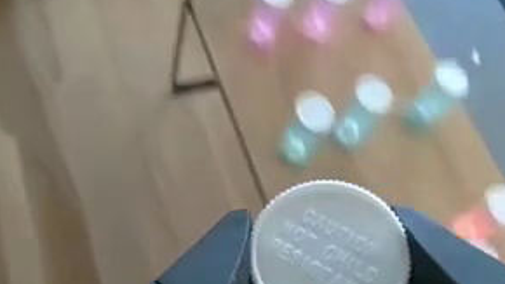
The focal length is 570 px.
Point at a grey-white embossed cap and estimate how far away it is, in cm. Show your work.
Location: (328, 246)
Endpoints: (253, 276), (406, 250)
Apparent size = √((406 − 253)² + (276 − 250)²) = 155 px
Actual size ≈ 2.5 cm
Depth = focal length × actual size ÷ apparent size = 570 × 2.5 ÷ 155 = 9.2 cm
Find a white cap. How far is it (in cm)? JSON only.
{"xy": [314, 107], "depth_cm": 37.3}
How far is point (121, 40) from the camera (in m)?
0.614
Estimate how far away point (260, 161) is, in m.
0.414
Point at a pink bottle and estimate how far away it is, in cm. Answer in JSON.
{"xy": [387, 2], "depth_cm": 47.0}
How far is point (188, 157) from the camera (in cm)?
56.7
